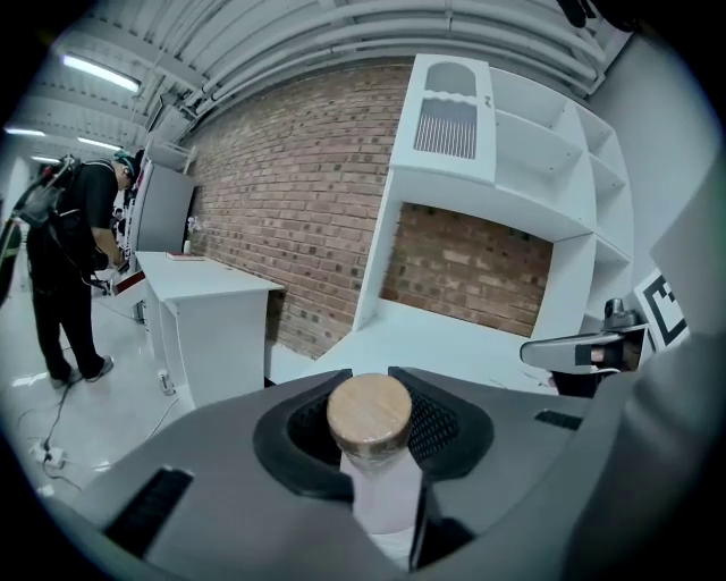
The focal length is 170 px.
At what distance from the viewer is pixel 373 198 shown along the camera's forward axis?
76.2 cm

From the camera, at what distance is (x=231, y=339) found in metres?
0.661

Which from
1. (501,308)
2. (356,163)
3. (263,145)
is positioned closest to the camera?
(501,308)

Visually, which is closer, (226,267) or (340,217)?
(340,217)

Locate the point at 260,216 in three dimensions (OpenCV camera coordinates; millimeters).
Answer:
(-680, -471, 968)

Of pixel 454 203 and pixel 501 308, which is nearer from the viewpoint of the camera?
pixel 454 203

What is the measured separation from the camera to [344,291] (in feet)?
2.753

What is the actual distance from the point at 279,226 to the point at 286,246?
14.2 centimetres

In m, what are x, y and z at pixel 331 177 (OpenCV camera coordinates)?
(-0.175, -0.592, 0.813)

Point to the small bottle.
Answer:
(382, 494)

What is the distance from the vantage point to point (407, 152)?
1.341 ft

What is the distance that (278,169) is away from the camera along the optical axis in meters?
0.907

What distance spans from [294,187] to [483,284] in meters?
1.119

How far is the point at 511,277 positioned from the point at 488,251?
0.159 m

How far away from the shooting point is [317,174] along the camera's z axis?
835 mm

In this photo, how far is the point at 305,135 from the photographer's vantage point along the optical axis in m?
0.837

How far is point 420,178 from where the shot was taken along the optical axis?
1.505ft

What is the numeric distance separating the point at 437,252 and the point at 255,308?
0.903 meters
